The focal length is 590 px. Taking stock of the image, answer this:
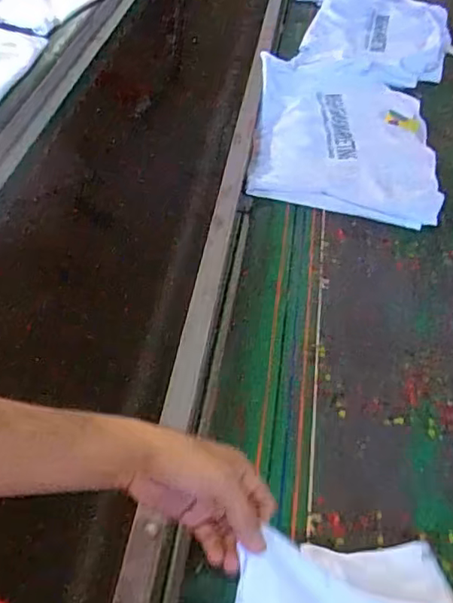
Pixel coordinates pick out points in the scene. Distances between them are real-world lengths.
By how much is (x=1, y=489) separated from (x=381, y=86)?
119.8 cm

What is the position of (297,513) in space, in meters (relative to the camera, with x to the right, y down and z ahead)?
(0.078, 0.234, 0.654)

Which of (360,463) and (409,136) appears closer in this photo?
(360,463)

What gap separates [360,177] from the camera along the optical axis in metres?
1.072

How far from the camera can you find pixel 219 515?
1.656 ft

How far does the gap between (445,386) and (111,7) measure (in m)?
1.297

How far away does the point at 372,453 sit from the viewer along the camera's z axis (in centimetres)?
71.6

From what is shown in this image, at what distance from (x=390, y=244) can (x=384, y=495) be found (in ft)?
1.433

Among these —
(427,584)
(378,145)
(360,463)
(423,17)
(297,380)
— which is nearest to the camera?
(427,584)

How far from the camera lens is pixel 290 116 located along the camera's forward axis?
1.206m

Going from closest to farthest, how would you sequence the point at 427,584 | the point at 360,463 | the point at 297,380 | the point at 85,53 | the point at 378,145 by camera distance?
1. the point at 427,584
2. the point at 360,463
3. the point at 297,380
4. the point at 378,145
5. the point at 85,53

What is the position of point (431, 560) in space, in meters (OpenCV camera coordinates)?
(0.213, 0.270, 0.623)

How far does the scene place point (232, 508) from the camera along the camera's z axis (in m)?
0.456

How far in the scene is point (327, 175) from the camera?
107.1 centimetres

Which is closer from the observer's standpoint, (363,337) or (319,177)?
(363,337)

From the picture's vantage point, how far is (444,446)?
0.730 m

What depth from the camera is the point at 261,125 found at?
121.5cm

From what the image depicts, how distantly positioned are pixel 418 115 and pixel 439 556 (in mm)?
921

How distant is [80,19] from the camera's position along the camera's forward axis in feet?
4.741

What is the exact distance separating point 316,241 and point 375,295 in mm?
137

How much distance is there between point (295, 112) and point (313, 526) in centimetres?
85.8

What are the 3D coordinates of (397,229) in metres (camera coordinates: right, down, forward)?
(0.286, -0.120, 1.001)

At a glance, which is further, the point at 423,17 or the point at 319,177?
the point at 423,17
